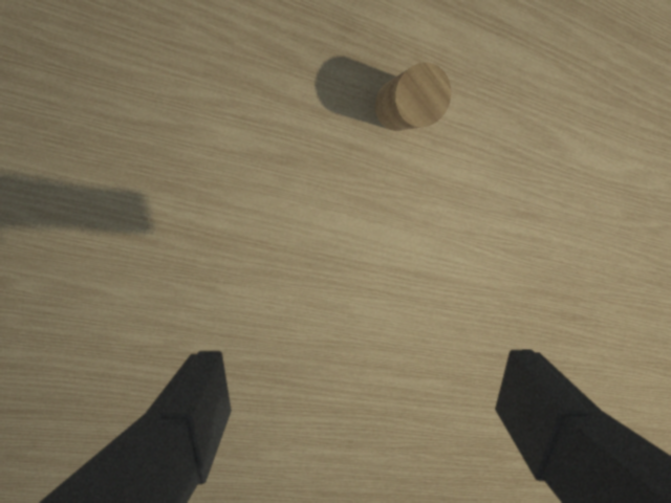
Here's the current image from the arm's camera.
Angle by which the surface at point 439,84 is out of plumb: 90 degrees
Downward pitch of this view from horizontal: 70 degrees
